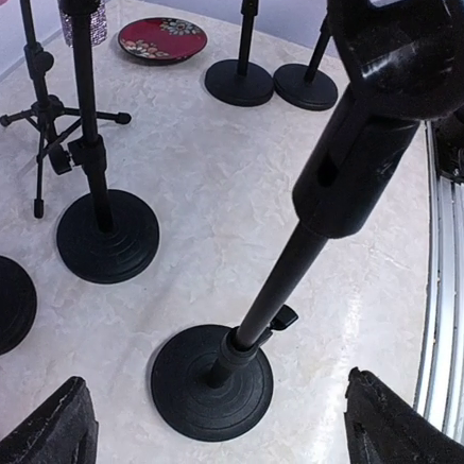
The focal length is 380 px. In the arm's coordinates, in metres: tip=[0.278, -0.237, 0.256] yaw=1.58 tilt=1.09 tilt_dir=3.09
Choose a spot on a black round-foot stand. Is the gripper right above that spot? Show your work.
Black round-foot stand: pixel (206, 413)
Where the gripper would land: (188, 431)
Error right in the image ≈ 0.015 m
Error up in the image ≈ 0.016 m
Image right, in the arm's axes = (cos(yaw), sin(yaw)) = (cos(1.58), sin(1.58)) = (-0.009, 1.000)
Image up, in the arm's axes = (-sin(yaw), cos(yaw)) = (-1.000, -0.009)
Move = error right × image right + error up × image up = 0.015 × (-0.009, 1.000) + 0.016 × (-1.000, -0.009) = (-0.016, 0.015) m
Goal = tip + move = (0.278, -0.237) + (-0.016, 0.015) = (0.262, -0.222) m
Length of the move = √((-0.016)² + 0.015²) = 0.022 m
Lined up (within 0.02 m)? 0.022 ≥ 0.02, so no
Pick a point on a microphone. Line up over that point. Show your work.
Microphone: pixel (100, 26)
Where the gripper would land: (188, 431)
Error right in the image ≈ -0.086 m
Error up in the image ≈ 0.262 m
Image right, in the arm's axes = (cos(yaw), sin(yaw)) = (cos(1.58), sin(1.58)) = (-0.009, 1.000)
Image up, in the arm's axes = (-sin(yaw), cos(yaw)) = (-1.000, -0.009)
Move = error right × image right + error up × image up = -0.086 × (-0.009, 1.000) + 0.262 × (-1.000, -0.009) = (-0.261, -0.088) m
Goal = tip + move = (0.278, -0.237) + (-0.261, -0.088) = (0.017, -0.325) m
Length of the move = √((-0.261)² + (-0.088)²) = 0.275 m
Lined up before moving (within 0.02 m)? 0.275 ≥ 0.02, so no
